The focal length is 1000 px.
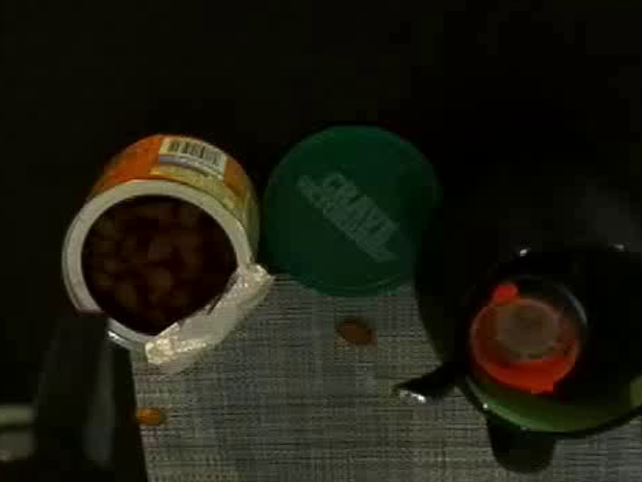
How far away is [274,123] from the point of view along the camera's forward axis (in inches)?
19.04

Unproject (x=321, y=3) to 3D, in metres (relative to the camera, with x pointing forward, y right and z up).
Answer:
(0.458, -0.001, 0.107)

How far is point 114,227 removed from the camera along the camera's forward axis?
453 millimetres

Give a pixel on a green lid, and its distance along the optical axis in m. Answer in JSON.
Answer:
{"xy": [352, 208], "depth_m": 0.499}

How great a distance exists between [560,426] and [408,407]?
15.4cm

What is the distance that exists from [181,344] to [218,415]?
4.62 inches

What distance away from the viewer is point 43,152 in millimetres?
489

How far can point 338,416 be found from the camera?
0.561 metres

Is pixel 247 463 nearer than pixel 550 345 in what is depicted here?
No

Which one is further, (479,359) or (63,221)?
(63,221)

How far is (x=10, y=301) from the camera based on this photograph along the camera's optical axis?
1.728 ft

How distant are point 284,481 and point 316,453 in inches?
1.05

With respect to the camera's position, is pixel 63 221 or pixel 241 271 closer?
pixel 241 271

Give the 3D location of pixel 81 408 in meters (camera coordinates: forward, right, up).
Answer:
(0.125, -0.031, -0.021)

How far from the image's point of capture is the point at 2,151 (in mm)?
489

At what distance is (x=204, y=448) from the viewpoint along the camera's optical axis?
56.6 cm

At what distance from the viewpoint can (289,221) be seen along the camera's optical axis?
501mm

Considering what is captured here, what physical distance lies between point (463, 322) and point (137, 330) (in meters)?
0.152
